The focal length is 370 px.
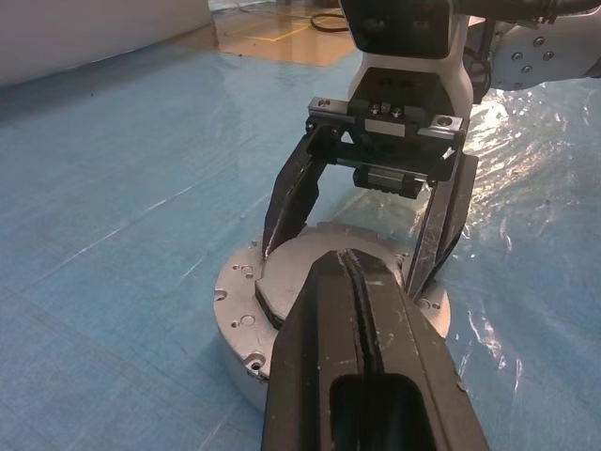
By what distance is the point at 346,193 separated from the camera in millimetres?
285

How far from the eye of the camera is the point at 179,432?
152 millimetres

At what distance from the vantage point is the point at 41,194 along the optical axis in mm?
303

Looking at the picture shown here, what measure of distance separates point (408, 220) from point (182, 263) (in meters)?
0.155

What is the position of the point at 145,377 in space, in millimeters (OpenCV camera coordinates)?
(-74, 71, 172)

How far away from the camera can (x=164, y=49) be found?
2.235ft

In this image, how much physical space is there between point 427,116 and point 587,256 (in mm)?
153

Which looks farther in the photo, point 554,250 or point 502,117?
point 502,117

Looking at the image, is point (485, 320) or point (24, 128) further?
point (24, 128)

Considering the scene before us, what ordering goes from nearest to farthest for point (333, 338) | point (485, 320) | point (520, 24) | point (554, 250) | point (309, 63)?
1. point (333, 338)
2. point (520, 24)
3. point (485, 320)
4. point (554, 250)
5. point (309, 63)

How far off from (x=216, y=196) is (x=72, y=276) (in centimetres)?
11.3

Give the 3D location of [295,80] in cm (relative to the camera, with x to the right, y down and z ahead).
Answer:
(-1.0, -20.5, 51.1)

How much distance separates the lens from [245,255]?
168 mm

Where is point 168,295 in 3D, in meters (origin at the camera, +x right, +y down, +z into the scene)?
(-0.077, 0.040, 0.211)

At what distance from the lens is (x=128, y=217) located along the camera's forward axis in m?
0.272

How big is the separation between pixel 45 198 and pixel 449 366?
0.336 metres

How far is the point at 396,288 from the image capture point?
0.250 feet

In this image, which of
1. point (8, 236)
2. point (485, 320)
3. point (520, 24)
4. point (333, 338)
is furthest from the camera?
point (8, 236)

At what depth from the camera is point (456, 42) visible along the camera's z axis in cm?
15.2

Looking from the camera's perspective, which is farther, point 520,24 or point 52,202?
point 52,202

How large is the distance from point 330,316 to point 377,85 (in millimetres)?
132

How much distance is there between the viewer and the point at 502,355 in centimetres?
17.3
